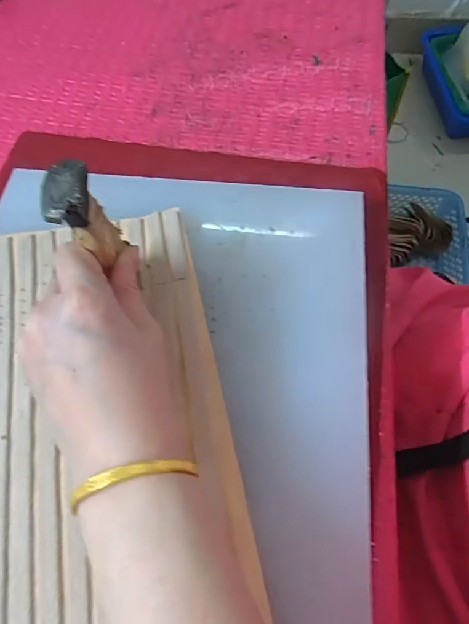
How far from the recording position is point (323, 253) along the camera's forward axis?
0.927ft

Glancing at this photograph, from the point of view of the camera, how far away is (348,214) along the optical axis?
290 millimetres

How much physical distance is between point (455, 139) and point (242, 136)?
1187mm

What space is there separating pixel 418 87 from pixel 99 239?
4.785ft

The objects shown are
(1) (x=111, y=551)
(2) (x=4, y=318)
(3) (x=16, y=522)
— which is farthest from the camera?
(2) (x=4, y=318)

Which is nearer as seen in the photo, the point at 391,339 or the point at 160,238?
the point at 160,238

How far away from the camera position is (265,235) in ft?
0.937

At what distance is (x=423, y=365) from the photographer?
39.6 centimetres

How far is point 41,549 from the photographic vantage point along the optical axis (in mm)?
225

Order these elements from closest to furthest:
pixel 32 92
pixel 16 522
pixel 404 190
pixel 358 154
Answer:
pixel 16 522
pixel 358 154
pixel 32 92
pixel 404 190

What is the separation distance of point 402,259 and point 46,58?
961mm

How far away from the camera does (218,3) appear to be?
0.426 meters

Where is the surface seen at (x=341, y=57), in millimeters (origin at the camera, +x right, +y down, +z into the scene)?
(103, -247, 393)

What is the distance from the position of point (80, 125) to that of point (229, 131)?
140mm

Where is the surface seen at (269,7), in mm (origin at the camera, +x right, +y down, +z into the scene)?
(37, -324, 423)

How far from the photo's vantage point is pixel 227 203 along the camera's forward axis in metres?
0.296

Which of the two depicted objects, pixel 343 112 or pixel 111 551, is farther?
pixel 343 112

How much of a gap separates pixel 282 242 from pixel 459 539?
0.805ft

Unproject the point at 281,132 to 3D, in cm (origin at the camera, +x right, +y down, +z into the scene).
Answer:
(4.1, -16.0, 36.4)

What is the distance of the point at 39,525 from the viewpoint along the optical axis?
227 millimetres

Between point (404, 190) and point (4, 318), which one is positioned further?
point (404, 190)

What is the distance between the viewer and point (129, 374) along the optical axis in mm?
181

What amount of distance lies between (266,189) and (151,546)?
22.6cm
